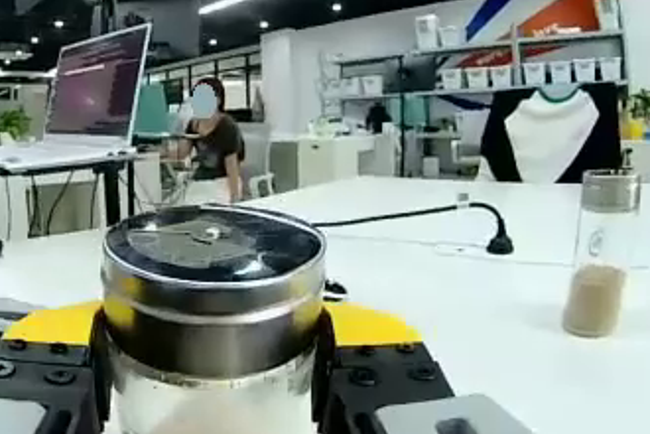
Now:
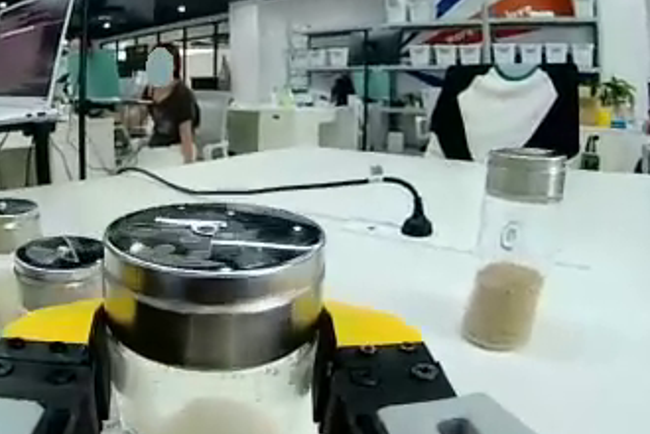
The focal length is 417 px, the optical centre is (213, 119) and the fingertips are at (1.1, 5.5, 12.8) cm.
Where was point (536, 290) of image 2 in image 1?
[621, 287]
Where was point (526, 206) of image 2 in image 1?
[612, 216]
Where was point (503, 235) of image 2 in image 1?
[590, 243]
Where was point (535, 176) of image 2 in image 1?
[621, 192]
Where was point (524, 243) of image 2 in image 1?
[609, 248]
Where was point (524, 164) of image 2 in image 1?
[613, 182]
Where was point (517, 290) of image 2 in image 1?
[608, 288]
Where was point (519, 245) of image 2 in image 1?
[604, 250]
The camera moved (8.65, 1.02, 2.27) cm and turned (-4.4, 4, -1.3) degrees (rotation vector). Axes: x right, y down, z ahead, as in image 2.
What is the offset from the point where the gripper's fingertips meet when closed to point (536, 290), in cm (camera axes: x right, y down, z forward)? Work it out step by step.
Same point in image 1: (621, 287)
Lens distortion: too large to triangulate
Estimated depth ≈ 17.5 cm
Right of the camera ≈ 19.2 cm
Down from the camera ≈ 10.1 cm
From the fingertips = (right, down, depth) - fingertips = (19.2, 10.1, 17.5) - (1.1, 5.5, 12.8) = (18.1, 4.6, 4.7) cm
Would closing now pinch that exact spot? no
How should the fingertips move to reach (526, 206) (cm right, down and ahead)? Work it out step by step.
Same point in image 1: (612, 216)
Lens distortion: too large to triangulate
Estimated depth ≈ 17.8 cm
Right of the camera ≈ 17.3 cm
Down from the camera ≈ 4.8 cm
From the fingertips = (right, down, depth) - fingertips = (17.3, 4.8, 17.8) - (1.1, 5.5, 12.8) = (16.2, -0.7, 5.0) cm
Would closing now pinch that exact spot? no
